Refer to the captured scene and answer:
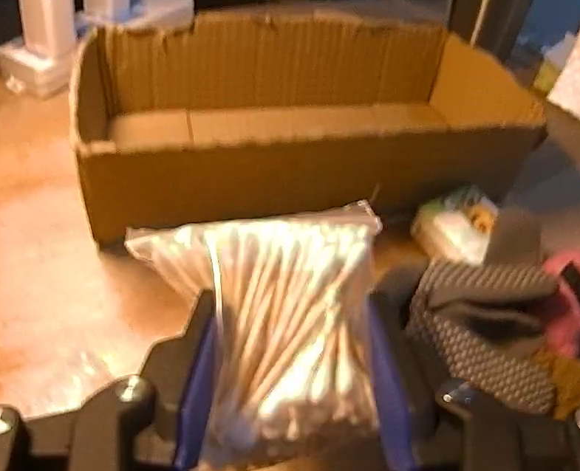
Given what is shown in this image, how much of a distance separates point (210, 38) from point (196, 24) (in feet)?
0.045

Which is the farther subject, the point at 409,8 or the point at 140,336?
the point at 409,8

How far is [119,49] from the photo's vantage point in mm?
249

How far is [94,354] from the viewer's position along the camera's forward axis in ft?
0.583

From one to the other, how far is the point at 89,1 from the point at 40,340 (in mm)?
315

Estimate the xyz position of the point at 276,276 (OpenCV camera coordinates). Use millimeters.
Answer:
(-4, 11, 122)

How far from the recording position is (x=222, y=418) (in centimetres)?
10.6

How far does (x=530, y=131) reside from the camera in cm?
23.0

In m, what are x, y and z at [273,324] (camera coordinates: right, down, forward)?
(-0.004, 0.023, 0.118)

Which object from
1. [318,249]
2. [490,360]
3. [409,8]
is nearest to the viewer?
[318,249]

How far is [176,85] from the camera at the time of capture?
0.279m

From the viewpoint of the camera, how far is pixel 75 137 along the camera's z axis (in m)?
0.170

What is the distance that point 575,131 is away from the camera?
0.368 m

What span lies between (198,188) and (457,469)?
0.158 meters

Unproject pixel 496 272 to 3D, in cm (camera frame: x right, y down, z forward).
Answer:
(9.0, 1.7, 18.3)

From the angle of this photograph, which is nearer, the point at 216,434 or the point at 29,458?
the point at 29,458

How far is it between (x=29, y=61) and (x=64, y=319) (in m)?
0.216

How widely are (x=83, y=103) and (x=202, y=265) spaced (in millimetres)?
140

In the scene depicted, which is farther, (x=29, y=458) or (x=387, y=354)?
(x=387, y=354)

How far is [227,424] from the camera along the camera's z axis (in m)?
0.106

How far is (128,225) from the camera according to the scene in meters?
0.206

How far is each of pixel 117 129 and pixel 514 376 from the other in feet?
0.851

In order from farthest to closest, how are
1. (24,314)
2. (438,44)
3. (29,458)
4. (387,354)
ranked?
1. (438,44)
2. (24,314)
3. (387,354)
4. (29,458)
